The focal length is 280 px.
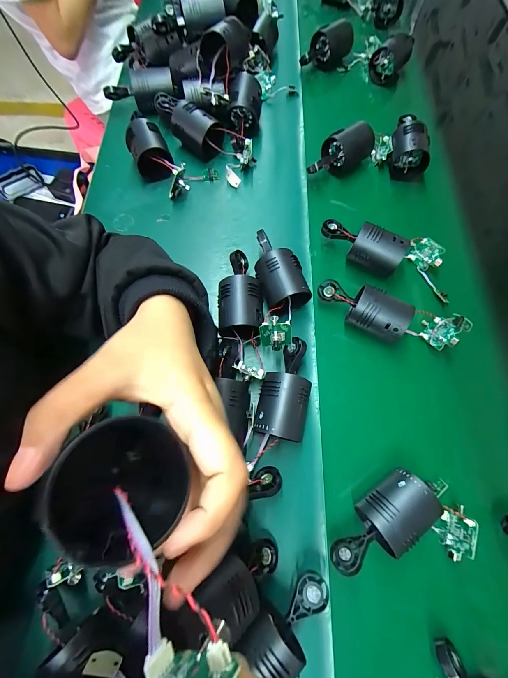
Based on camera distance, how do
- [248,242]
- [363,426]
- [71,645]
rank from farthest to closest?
[363,426]
[248,242]
[71,645]

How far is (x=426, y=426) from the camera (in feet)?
2.152

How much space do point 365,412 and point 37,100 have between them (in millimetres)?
1879

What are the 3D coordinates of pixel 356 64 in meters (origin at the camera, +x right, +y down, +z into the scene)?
(0.204, -0.548, 0.567)

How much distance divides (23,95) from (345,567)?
2015 millimetres

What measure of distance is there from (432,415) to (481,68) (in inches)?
35.83

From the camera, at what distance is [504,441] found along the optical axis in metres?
0.563

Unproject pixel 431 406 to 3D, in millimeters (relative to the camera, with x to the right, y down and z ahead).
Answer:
(417, 159, 666)

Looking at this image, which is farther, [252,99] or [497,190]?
[497,190]

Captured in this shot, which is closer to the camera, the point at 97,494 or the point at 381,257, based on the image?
the point at 97,494

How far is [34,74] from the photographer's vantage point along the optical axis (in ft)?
3.953

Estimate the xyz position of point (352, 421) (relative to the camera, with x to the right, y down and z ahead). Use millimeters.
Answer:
(250, 208, 720)

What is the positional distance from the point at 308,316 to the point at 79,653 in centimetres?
38.3

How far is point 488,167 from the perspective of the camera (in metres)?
0.790

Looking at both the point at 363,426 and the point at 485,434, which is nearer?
the point at 485,434

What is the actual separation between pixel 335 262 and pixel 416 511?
34.1 cm

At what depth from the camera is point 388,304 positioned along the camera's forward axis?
0.343 metres

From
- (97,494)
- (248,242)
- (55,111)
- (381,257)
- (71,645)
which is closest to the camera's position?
(97,494)

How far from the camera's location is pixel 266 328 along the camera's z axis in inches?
12.63

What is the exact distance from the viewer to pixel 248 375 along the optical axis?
1.060 feet

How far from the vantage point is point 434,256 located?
0.403 m

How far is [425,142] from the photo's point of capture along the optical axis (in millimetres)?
443

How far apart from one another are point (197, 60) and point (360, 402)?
74.4 centimetres
